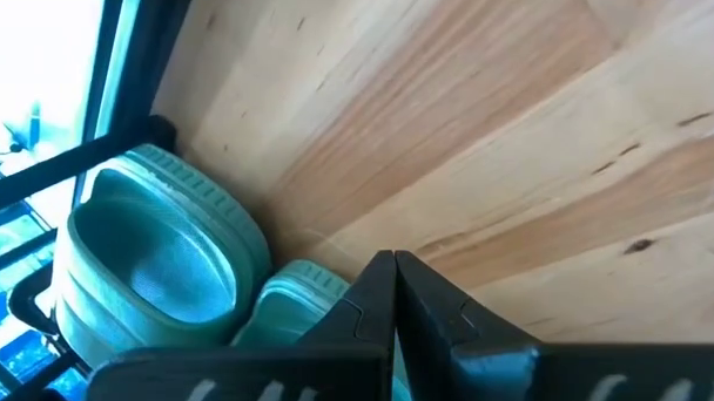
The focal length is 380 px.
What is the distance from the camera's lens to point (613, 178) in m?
0.096

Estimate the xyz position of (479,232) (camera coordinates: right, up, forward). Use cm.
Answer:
(4.0, -1.1, 12.4)

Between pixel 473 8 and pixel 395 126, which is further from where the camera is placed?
pixel 395 126

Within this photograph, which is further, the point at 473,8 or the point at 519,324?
the point at 519,324

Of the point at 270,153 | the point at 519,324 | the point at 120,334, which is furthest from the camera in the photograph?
the point at 120,334

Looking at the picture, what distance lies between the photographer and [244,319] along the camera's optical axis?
183 mm

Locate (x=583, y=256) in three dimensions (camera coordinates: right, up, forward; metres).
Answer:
(0.066, -0.016, 0.110)

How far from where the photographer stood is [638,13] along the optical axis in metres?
0.078

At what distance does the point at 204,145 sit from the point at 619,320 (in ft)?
0.565

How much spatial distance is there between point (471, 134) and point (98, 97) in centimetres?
16.0

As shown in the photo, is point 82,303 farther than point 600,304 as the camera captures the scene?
Yes

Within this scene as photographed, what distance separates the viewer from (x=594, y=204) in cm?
10.1

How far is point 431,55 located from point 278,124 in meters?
0.066

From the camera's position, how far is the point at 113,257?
0.611ft

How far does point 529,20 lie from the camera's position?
88mm

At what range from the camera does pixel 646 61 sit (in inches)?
3.19

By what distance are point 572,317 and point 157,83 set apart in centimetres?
18.6

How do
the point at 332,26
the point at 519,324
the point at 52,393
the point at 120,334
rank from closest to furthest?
the point at 332,26, the point at 519,324, the point at 120,334, the point at 52,393

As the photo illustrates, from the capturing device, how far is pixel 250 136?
6.12 inches

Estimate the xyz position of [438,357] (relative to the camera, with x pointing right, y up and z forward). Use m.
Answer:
(0.014, -0.027, 0.065)

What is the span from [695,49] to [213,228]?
0.158m

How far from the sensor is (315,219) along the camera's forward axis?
0.529 feet

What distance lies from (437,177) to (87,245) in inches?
6.61
